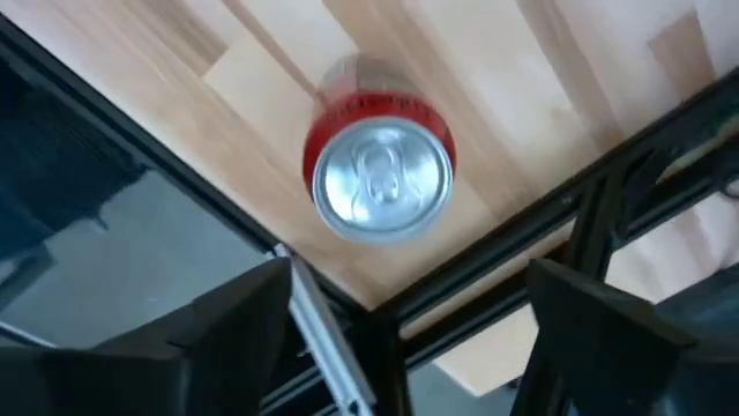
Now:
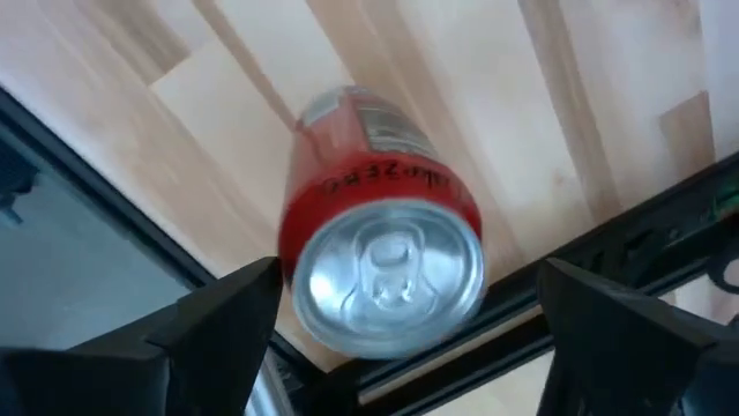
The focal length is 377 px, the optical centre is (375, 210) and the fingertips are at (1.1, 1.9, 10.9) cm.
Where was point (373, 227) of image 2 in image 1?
[364, 143]
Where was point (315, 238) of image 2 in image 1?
[323, 154]
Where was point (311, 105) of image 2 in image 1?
[325, 75]
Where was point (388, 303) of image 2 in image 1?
[384, 200]
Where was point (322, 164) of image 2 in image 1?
[327, 107]
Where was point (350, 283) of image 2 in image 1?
[354, 187]
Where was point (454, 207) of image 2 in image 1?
[420, 121]
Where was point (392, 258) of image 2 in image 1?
[381, 166]
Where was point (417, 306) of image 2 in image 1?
[406, 202]
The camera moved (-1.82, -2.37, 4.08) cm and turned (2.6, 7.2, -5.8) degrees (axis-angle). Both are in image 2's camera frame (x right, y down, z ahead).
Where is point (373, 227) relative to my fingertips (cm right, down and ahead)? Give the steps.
In image 1: (364, 143)
Lens distortion: small
Corrected for the turn = (364, 143) rotated by (-2.6, -7.2, 5.8) degrees = (323, 157)
Parallax in y = 157 − 227 = -70 px
Pixels from centre = 157 − 210 = -53 px
Depth = (focal length × move down − pixels from centre × move ahead) ÷ parallax = (377 × (-2.37) − (-53) × 4.08) ÷ (-70) = (-893.49 − (-216.24)) ÷ (-70) = -677.25 ÷ (-70) = 9.7 cm
Right of the camera = (x − centre x) × depth ÷ focal length = (373 − 375) × 9.7 ÷ 377 = -0.1 cm
Down from the camera = (y − centre y) × depth ÷ focal length = (227 − 210) × 9.7 ÷ 377 = 0.4 cm
Offset = (right, down, depth) − fingertips = (-0.1, 0.4, 9.7) − (1.1, 1.9, 10.9) = (-1.2, -1.5, -1.2) cm
Between the fingers? maybe
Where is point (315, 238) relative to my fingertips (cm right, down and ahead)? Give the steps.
In image 1: (323, 154)
Lens distortion: small
Corrected for the turn = (323, 154) rotated by (-2.6, -7.2, 5.8) degrees = (279, 163)
Parallax in y = 163 − 238 = -75 px
Pixels from centre = 163 − 210 = -47 px
Depth = (focal length × move down − pixels from centre × move ahead) ÷ parallax = (377 × (-2.37) − (-47) × 4.08) ÷ (-75) = (-893.49 − (-191.76)) ÷ (-75) = -701.73 ÷ (-75) = 9.4 cm
Right of the camera = (x − centre x) × depth ÷ focal length = (315 − 375) × 9.4 ÷ 377 = -1.5 cm
Down from the camera = (y − centre y) × depth ÷ focal length = (238 − 210) × 9.4 ÷ 377 = 0.7 cm
Offset = (right, down, depth) − fingertips = (-1.5, 0.7, 9.4) − (1.1, 1.9, 10.9) = (-2.6, -1.2, -1.5) cm
Between the fingers? maybe
